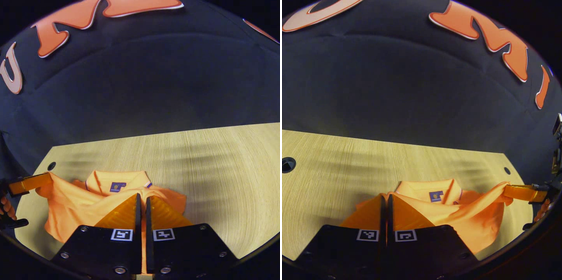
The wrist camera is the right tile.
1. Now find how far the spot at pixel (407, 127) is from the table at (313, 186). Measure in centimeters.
27.4 cm
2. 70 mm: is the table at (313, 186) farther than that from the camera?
yes
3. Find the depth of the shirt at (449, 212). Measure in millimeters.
It's 207 mm away.
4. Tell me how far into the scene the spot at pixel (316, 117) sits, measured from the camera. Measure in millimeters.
Roughly 224 mm from the viewpoint.
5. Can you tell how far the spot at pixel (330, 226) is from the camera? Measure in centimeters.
About 4.6 cm.
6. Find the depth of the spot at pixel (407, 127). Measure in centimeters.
Somewhere near 32.5 cm.
